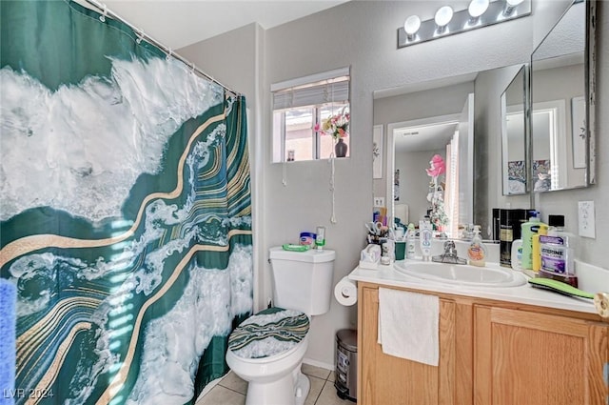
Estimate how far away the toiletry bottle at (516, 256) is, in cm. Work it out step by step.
Edges: (516, 239), (516, 269)
Real size ≈ 14.8 cm
Size in the image = 269 - 239 = 30 px
Focal length ≈ 250 px
Distance = focal length · real size / size in the image = 250 · 14.8 / 30 = 123.3 cm
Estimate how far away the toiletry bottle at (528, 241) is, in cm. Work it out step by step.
Edges: (534, 210), (523, 268)
Real size ≈ 27.3 cm
Size in the image = √((534 - 523)² + (268 - 210)²) = 59 px
Distance = focal length · real size / size in the image = 250 · 27.3 / 59 = 115.7 cm
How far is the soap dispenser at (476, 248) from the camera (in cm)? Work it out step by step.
Edges: (476, 225), (476, 266)
Real size ≈ 20.8 cm
Size in the image = 266 - 225 = 41 px
Distance = focal length · real size / size in the image = 250 · 20.8 / 41 = 126.8 cm
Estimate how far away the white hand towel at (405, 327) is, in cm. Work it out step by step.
Edges: (408, 291), (408, 360)
Real size ≈ 29.2 cm
Size in the image = 360 - 291 = 69 px
Distance = focal length · real size / size in the image = 250 · 29.2 / 69 = 105.8 cm
